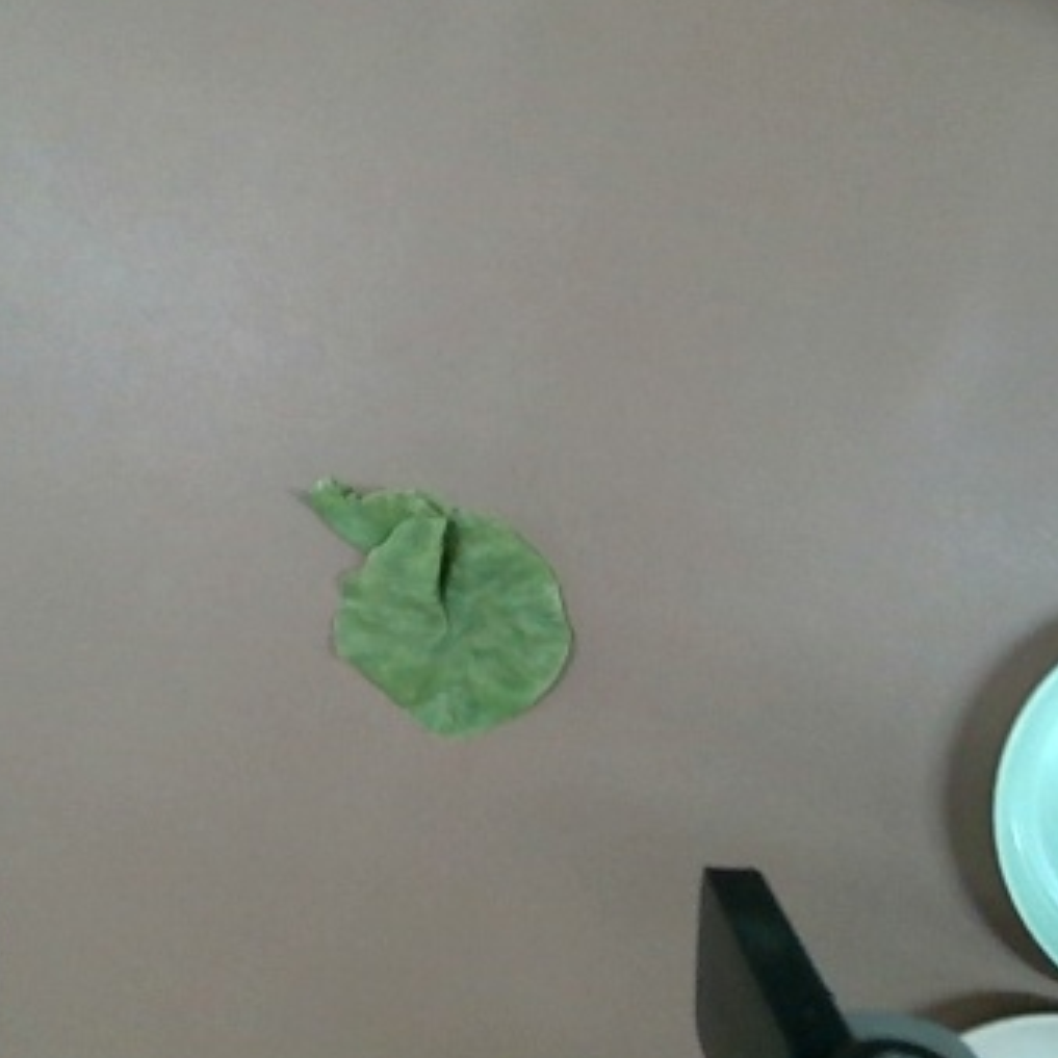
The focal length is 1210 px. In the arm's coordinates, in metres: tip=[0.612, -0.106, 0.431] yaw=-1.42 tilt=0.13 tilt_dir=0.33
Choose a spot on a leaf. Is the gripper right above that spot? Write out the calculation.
Leaf: pixel (450, 619)
Spot straight below the gripper: (425, 632)
Gap right in the picture ≈ 0.013 m
Gap up in the picture ≈ 0.005 m
Picture right, in the arm's axes = (cos(yaw), sin(yaw)) = (cos(-1.42), sin(-1.42)) = (0.150, -0.989)
Picture up, in the arm's axes = (-sin(yaw), cos(yaw)) = (0.989, 0.150)
Move = gap right × picture right + gap up × picture up = 0.013 × (0.150, -0.989) + 0.005 × (0.989, 0.150) = (0.007, -0.012) m
Target = tip + move = (0.612, -0.106) + (0.007, -0.012) = (0.619, -0.118) m
Distance to move = √(0.007² + (-0.012)²) = 0.014 m
Lined up (within 0.02 m)? 0.014 < 0.02, so yes
